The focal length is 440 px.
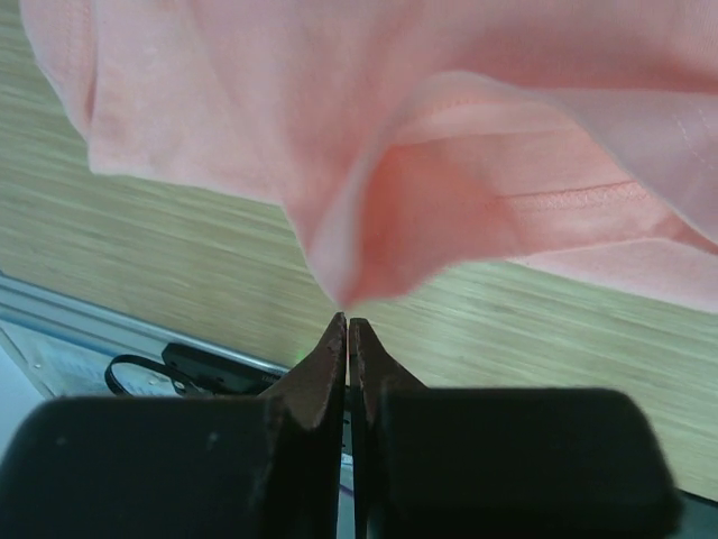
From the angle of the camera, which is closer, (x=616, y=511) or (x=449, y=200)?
(x=616, y=511)

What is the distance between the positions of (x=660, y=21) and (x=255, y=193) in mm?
161

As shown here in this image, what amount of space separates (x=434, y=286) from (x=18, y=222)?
0.278 m

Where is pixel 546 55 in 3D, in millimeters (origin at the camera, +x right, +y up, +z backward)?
(56, 65, -131)

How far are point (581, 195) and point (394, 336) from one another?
130 millimetres

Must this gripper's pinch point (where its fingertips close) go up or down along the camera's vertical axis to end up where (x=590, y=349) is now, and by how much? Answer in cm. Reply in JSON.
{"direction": "down", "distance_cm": 2.0}

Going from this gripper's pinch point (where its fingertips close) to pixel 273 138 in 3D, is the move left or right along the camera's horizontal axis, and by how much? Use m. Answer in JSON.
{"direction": "left", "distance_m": 0.033}

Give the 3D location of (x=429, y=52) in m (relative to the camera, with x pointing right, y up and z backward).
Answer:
(0.022, 0.071, -0.141)

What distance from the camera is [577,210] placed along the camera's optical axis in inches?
6.41

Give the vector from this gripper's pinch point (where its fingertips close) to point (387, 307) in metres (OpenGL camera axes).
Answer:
(0.018, -0.001, -0.090)

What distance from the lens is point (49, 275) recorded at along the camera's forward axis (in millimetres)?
326

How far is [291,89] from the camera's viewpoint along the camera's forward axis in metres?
0.165

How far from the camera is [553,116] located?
0.141 metres

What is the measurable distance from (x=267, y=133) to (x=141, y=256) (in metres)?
0.145

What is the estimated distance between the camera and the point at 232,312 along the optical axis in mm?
287

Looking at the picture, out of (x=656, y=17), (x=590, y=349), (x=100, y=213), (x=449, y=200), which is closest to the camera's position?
(x=656, y=17)

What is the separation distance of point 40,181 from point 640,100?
0.975 ft

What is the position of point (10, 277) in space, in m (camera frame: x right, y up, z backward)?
(-0.279, -0.005, -0.348)

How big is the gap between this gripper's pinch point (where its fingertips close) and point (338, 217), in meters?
0.048

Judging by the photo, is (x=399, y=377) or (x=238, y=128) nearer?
(x=399, y=377)

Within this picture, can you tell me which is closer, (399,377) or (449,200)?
(399,377)

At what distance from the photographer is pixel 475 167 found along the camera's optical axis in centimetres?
16.2

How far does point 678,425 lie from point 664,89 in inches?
7.49

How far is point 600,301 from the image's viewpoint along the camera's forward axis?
0.195 metres

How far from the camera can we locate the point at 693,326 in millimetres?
189

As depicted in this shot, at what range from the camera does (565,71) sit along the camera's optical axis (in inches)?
5.17

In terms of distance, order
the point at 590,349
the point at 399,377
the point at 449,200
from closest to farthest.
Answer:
the point at 399,377 → the point at 449,200 → the point at 590,349
